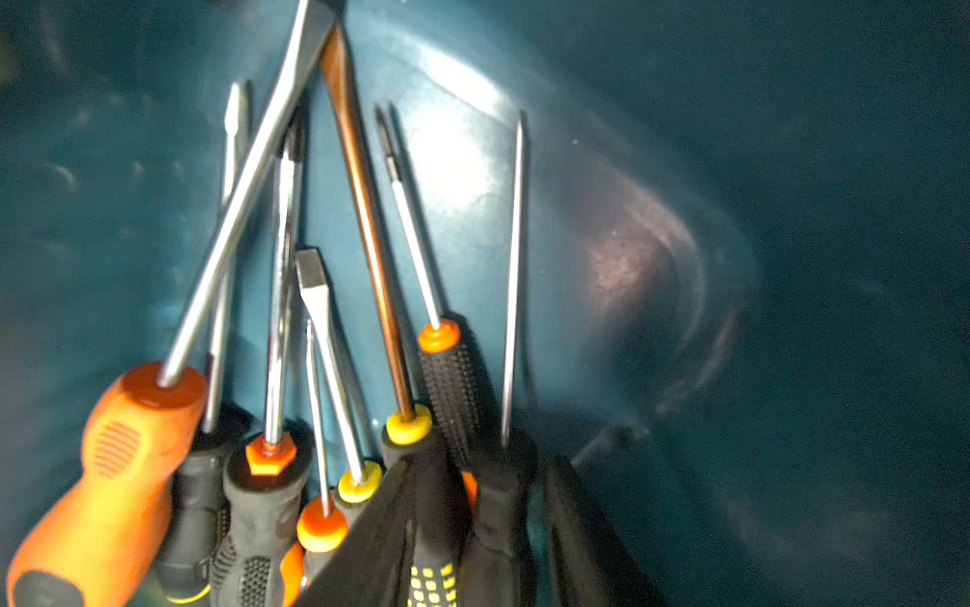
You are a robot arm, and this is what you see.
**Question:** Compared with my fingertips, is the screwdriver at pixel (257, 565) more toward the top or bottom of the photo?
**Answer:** bottom

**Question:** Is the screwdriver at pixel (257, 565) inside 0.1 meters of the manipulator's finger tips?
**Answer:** yes

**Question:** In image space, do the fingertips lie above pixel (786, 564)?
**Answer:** yes

